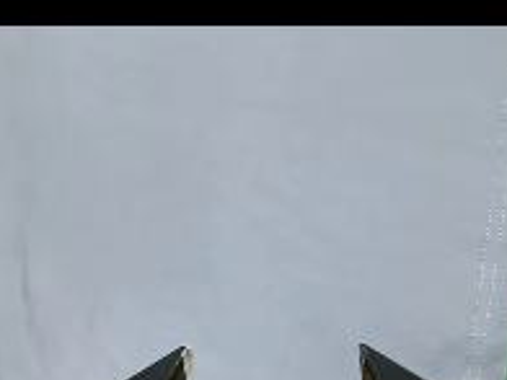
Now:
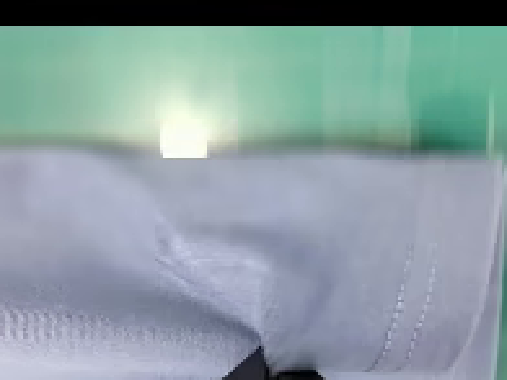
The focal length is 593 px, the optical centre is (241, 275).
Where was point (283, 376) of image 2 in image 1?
on the gripper
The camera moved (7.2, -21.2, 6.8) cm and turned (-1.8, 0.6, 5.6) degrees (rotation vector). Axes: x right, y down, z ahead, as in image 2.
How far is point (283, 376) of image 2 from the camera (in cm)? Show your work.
Match in image 1: it moves with the camera, so can't triangulate
Depth: about 14.7 cm
